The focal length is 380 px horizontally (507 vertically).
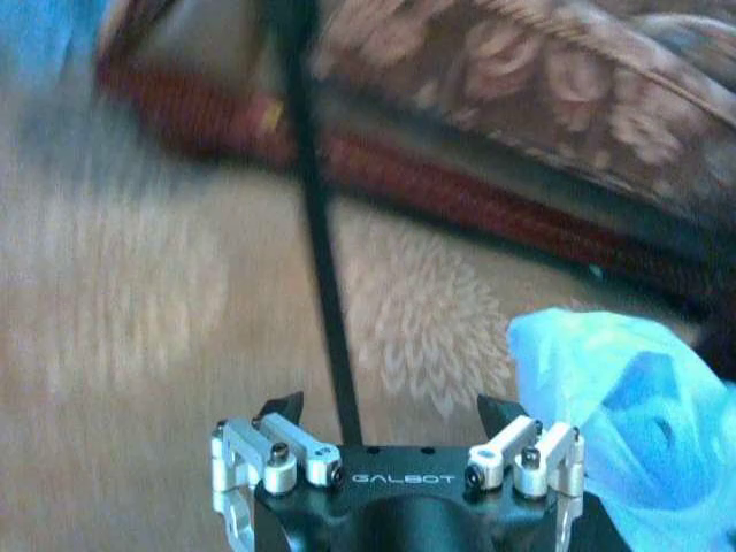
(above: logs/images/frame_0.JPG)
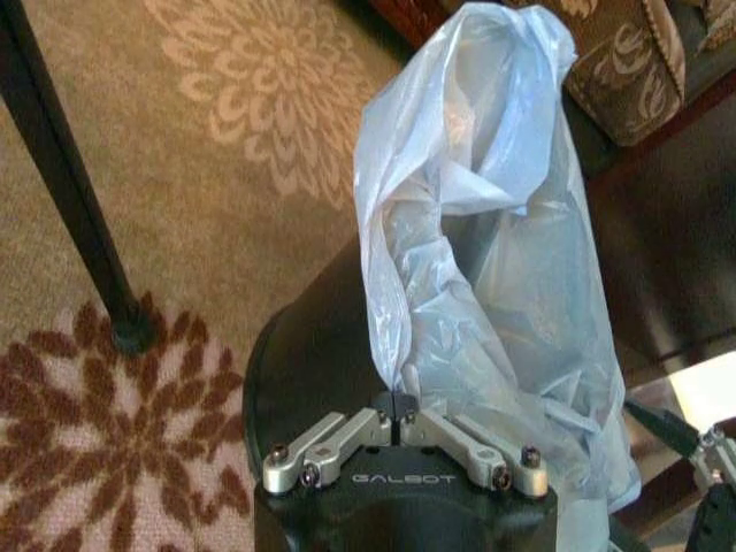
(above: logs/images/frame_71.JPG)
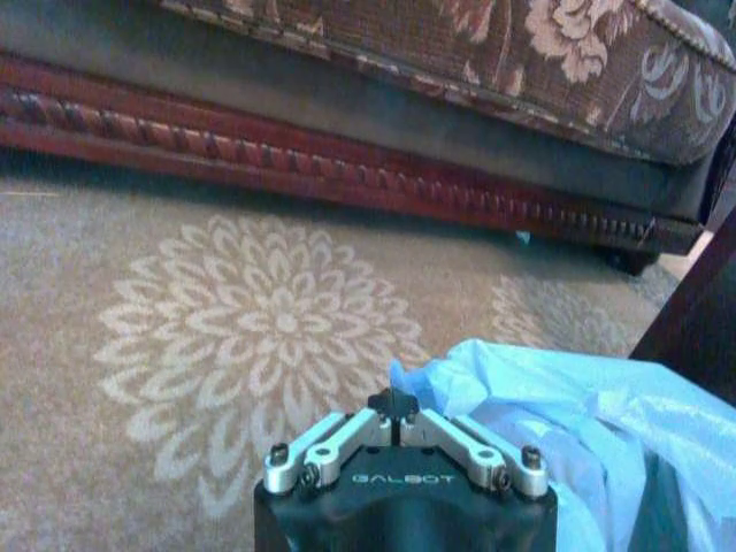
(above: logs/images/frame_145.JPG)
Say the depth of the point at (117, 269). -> 20 inches
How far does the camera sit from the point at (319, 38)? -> 18 inches
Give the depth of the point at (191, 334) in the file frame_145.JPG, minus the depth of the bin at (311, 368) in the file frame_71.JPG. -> 6 inches
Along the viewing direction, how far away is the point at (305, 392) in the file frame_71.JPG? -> 13 inches
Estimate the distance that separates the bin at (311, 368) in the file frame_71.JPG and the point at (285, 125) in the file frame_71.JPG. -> 14 inches
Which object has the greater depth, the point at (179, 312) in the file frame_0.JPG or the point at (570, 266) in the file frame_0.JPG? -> The point at (570, 266) in the file frame_0.JPG
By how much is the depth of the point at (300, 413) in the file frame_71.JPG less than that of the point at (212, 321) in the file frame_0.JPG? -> 10 inches
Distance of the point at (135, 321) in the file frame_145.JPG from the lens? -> 18 inches
